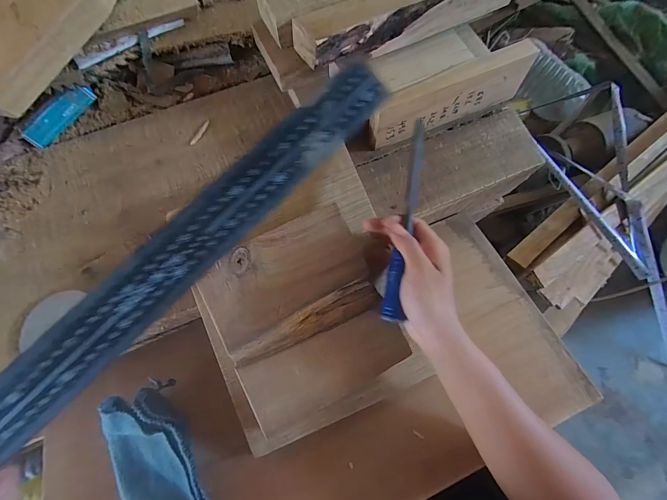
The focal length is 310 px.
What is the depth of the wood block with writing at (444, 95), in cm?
42.1
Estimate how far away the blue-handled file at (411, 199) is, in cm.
33.0
